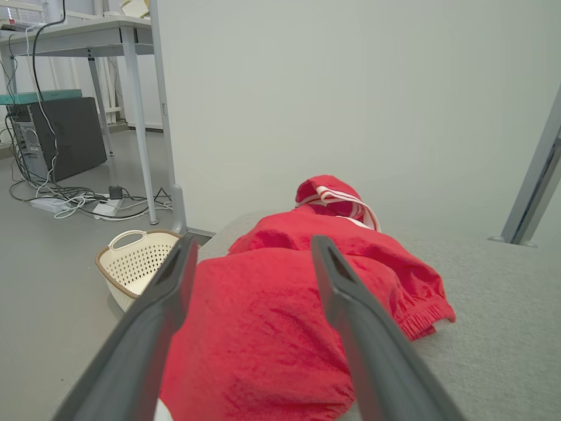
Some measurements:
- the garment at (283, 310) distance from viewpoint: 176 mm
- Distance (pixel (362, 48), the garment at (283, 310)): 691 mm
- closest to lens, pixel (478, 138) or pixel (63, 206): Pixel (478, 138)
